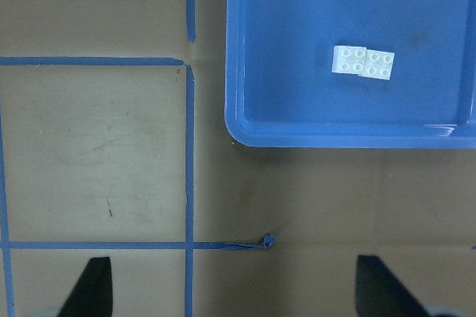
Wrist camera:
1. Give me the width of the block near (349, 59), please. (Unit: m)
about 0.035 m
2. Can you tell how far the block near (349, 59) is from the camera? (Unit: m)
about 0.469 m
